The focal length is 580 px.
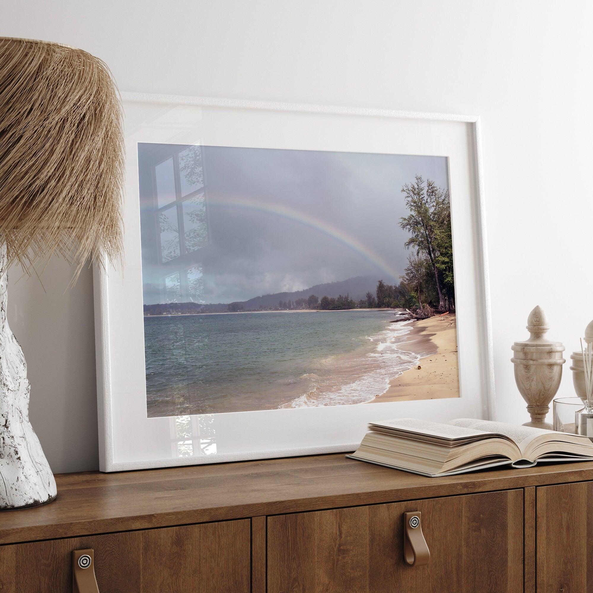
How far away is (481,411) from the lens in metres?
1.47

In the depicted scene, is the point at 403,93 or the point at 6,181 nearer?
the point at 6,181

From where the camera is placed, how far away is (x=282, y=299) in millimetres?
1342

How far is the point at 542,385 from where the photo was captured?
1418mm

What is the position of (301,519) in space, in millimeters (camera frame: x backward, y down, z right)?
(-960, 371, 9)

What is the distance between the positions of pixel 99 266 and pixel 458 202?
2.94 feet

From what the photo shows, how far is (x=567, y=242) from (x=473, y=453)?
80 centimetres

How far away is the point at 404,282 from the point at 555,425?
1.58ft

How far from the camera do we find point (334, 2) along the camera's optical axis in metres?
1.42

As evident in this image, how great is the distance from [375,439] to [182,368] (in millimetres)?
446

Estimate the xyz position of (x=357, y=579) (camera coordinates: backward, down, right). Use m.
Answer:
(-0.99, 0.49, 0.10)

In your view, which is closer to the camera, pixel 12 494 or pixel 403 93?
pixel 12 494

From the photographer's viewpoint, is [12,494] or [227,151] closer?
[12,494]

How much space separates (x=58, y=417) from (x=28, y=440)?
241mm

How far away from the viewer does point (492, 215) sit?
1535 mm

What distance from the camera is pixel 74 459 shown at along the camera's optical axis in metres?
1.22

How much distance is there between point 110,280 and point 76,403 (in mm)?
270

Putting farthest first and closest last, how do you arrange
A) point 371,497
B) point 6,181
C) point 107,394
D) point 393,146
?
point 393,146 > point 107,394 > point 371,497 > point 6,181

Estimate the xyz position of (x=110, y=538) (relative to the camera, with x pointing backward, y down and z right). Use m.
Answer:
(-0.87, 0.37, -0.28)

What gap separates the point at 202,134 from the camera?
1304 mm

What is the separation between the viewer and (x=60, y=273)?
122 centimetres

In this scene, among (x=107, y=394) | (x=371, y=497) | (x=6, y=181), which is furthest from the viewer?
(x=107, y=394)

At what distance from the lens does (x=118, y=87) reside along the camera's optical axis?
4.12 ft
